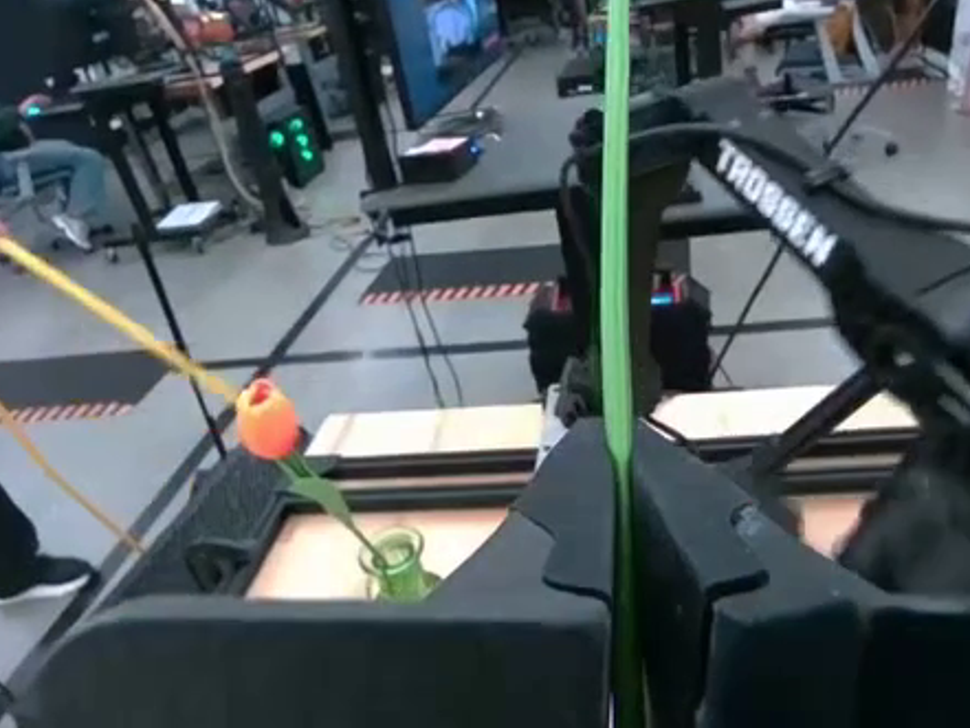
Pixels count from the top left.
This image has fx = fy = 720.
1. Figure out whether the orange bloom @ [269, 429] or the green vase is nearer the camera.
orange bloom
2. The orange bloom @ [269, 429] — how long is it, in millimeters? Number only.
47
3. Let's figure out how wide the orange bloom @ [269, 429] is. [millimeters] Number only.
30
